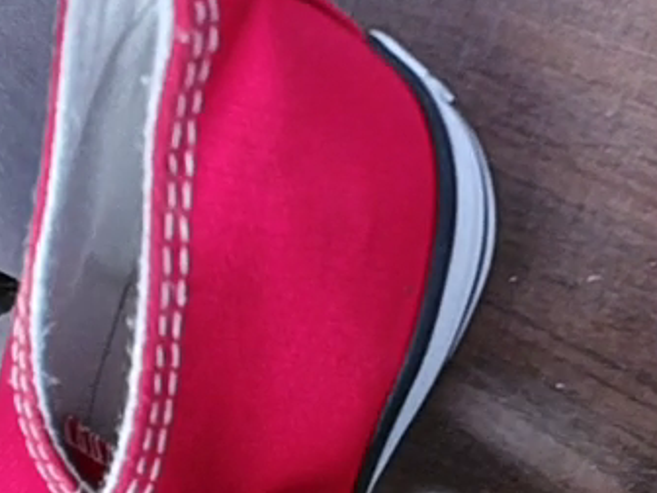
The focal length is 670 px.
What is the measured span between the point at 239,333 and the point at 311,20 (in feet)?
0.12

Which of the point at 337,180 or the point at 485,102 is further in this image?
the point at 485,102

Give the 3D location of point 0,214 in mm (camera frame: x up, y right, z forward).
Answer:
(8, -96, 178)

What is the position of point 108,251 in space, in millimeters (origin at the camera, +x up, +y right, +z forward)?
(-1, -27, 80)

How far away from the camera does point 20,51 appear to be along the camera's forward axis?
0.18 metres

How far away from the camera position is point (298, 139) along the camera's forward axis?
70 mm

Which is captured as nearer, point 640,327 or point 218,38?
point 218,38

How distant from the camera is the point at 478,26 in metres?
0.12

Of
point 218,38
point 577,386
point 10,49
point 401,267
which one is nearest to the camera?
point 218,38

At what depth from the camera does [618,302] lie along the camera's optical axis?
105 mm

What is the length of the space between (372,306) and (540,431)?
4.9 cm

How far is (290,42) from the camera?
0.07 m

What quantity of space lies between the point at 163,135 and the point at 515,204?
0.07m

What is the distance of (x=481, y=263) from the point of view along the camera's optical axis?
10.9cm

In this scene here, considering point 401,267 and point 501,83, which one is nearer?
point 401,267

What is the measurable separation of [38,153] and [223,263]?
12.6 centimetres

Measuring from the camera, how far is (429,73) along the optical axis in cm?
12.1

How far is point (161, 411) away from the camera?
70 millimetres

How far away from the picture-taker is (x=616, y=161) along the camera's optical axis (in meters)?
0.11

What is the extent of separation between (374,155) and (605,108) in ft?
0.17

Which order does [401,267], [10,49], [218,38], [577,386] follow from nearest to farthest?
[218,38]
[401,267]
[577,386]
[10,49]

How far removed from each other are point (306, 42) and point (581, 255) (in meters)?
0.07

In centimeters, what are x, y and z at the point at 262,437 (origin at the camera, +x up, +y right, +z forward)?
(-2.3, -0.8, 8.0)
